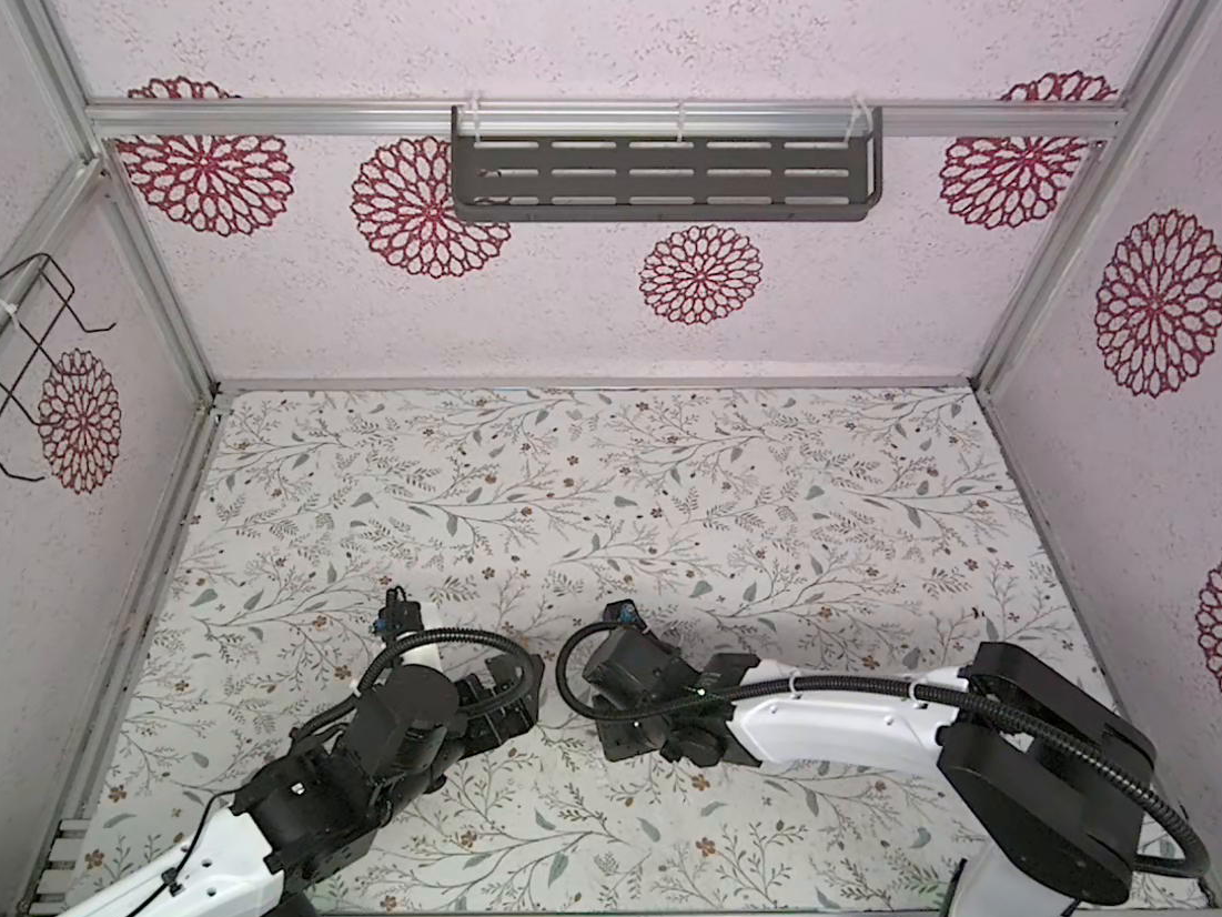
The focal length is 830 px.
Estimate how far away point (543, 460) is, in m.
1.15
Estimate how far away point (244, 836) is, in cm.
54.6
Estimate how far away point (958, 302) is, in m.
1.18
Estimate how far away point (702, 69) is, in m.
0.93
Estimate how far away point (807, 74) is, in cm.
93.1
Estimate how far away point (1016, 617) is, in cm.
99.0
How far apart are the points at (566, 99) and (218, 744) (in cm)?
81.6
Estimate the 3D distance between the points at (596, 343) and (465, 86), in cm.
42.4
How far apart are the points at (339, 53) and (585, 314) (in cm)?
46.4
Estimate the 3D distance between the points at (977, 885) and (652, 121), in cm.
80.0
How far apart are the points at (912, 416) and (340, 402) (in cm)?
83.9
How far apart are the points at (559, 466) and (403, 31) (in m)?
0.56
